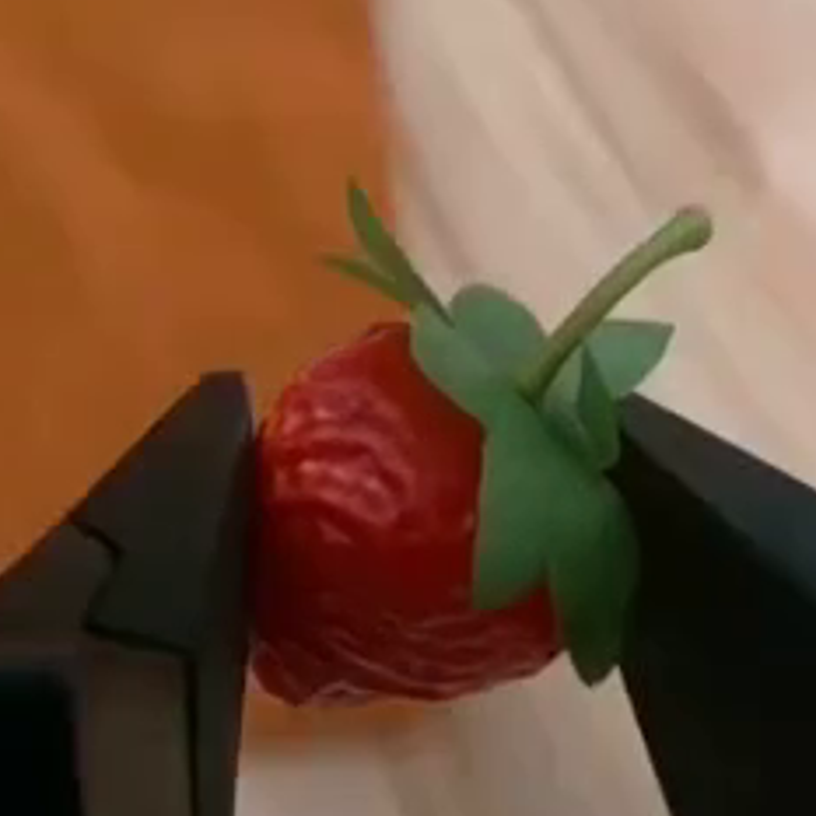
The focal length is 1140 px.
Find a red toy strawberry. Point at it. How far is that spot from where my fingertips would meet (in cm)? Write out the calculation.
Where the fingertips would meet: pixel (413, 434), depth ≈ 10.9 cm
Red toy strawberry: pixel (446, 544), depth ≈ 8.9 cm
Ahead = object depth - fingertip depth = 8.9 - 10.9 = -2.0 cm
Right of the fingertips ≈ 0.1 cm
Down from the fingertips ≈ 0.5 cm
Distance = sqrt(ahead^2 + right^2 + down^2) = sqrt((-2.0)^2 + 0.1^2 + 0.5^2) = 2.1 cm
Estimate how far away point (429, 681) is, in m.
0.095
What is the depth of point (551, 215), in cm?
22.9
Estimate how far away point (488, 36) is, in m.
0.250
